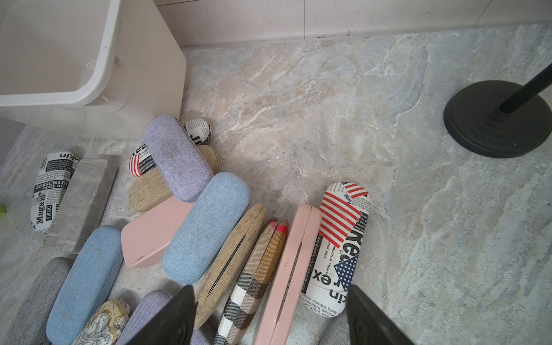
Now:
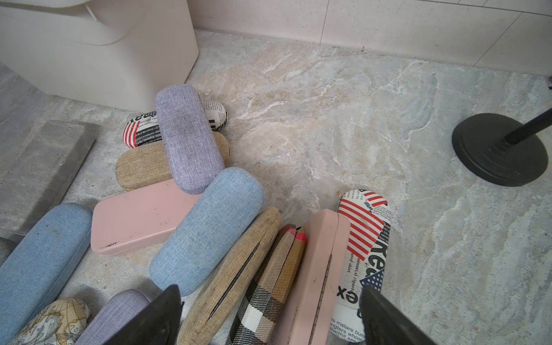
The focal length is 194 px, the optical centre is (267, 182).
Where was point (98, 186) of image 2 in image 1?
[124, 208]
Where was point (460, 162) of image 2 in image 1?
[452, 140]
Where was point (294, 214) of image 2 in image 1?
[285, 213]
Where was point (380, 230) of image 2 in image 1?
[357, 220]
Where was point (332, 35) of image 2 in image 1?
[315, 27]
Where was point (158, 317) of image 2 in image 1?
on the gripper
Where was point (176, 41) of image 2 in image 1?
[168, 70]
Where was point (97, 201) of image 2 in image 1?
[125, 220]
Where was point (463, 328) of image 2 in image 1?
[451, 305]
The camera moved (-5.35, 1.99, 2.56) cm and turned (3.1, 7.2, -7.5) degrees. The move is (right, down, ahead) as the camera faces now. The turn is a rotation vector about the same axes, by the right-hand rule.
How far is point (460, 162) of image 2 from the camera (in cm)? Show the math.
Match in image 1: (452, 140)
Lens distortion: small
Corrected for the turn = (452, 140) rotated by (-3.1, -7.2, 7.5) degrees = (412, 175)
Disparity in x = 412 - 460 = -48 px
Pixels from centre = 412 - 267 = 145 px
Depth = (focal length * move right - pixels from centre * move ahead) / disparity = (194 * (-5.35) - 145 * 2.56) / (-48) = (-1037.9 - 371.2) / (-48) = -1409.1 / (-48) = 29.4 cm
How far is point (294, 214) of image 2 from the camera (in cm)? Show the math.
Match in image 1: (285, 213)
Lens distortion: small
Corrected for the turn = (285, 213) rotated by (-3.1, -7.2, 7.5) degrees = (256, 224)
Disparity in x = 256 - 294 = -38 px
Pixels from centre = 256 - 267 = -11 px
Depth = (focal length * move right - pixels from centre * move ahead) / disparity = (194 * (-5.35) - (-11) * 2.56) / (-38) = (-1037.9 - (-28.16)) / (-38) = -1009.74 / (-38) = 26.6 cm
